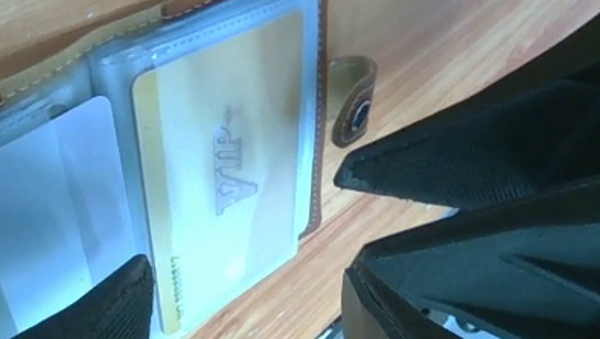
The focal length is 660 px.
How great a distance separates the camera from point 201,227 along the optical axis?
177 mm

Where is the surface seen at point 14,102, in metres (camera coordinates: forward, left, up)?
(0.121, 0.054, 0.013)

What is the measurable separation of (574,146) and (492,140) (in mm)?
24

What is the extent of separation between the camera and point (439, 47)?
0.27 meters

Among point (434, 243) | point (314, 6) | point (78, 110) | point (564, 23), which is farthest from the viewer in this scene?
point (564, 23)

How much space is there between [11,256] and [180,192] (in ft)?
0.15

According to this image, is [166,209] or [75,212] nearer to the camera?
[75,212]

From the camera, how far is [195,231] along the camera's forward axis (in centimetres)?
17.6

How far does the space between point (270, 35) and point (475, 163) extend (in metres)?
0.07

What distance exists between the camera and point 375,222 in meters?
0.30

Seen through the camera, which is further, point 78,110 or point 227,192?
point 227,192

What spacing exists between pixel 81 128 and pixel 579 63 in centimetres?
12.4

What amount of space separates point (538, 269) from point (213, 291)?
9.0 cm

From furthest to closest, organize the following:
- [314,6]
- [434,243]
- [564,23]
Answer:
1. [564,23]
2. [314,6]
3. [434,243]

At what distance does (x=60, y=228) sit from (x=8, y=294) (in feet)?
0.06

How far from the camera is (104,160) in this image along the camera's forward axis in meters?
0.14

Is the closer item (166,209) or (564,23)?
(166,209)

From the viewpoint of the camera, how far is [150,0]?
14.7 centimetres

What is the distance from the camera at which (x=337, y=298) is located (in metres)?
0.30

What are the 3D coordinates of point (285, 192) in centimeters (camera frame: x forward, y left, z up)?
(20.2, 0.5, -0.7)

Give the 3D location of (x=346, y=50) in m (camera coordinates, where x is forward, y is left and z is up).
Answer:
(0.219, -0.015, 0.039)

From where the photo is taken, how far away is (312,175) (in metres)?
0.22

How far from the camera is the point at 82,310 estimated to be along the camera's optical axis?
0.10 m
